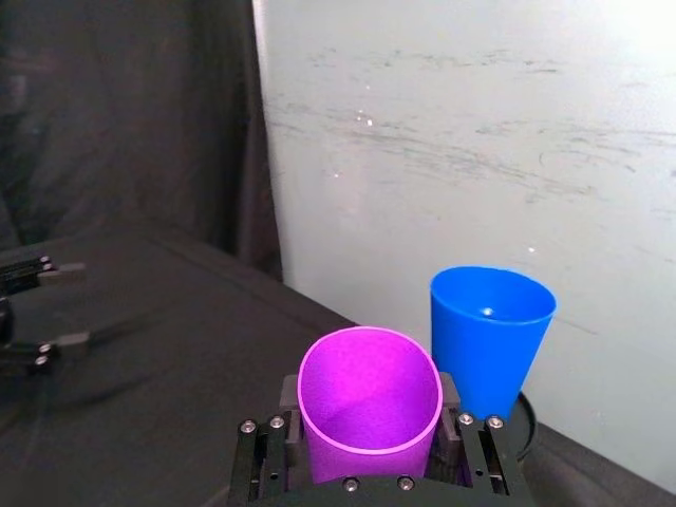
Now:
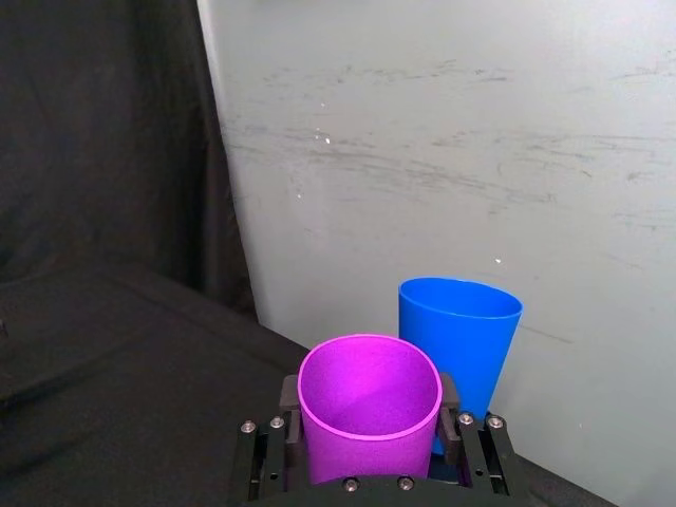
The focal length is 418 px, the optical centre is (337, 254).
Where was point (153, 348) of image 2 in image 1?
[201, 306]
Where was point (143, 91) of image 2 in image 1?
[193, 64]
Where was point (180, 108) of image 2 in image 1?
[226, 83]
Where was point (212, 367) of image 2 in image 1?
[257, 327]
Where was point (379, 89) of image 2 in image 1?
[427, 74]
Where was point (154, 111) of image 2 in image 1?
[203, 84]
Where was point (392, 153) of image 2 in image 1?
[434, 138]
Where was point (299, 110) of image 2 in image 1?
[343, 91]
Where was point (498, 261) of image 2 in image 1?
[531, 250]
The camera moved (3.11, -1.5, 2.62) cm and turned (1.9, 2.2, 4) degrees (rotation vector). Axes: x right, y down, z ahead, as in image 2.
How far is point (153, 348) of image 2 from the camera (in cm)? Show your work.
Match in image 1: (201, 306)
Lens distortion: small
Corrected for the turn = (201, 306) rotated by (-1.9, -2.2, -4) degrees = (187, 331)
Disparity in x = 187 - 153 = 34 px
Pixels from centre = 187 - 337 = -150 px
Depth = (focal length * move right - pixels from centre * move ahead) / disparity = (418 * 3.11 - (-150) * 2.62) / 34 = (1299.98 - (-393)) / 34 = 1692.98 / 34 = 49.8 cm
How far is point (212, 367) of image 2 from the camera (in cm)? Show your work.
Match in image 1: (257, 327)
Lens distortion: small
Corrected for the turn = (257, 327) rotated by (-1.9, -2.2, -4) degrees = (246, 348)
Disparity in x = 246 - 212 = 34 px
Pixels from centre = 246 - 337 = -91 px
Depth = (focal length * move right - pixels from centre * move ahead) / disparity = (418 * 3.11 - (-91) * 2.62) / 34 = (1299.98 - (-238.42)) / 34 = 1538.4 / 34 = 45.2 cm
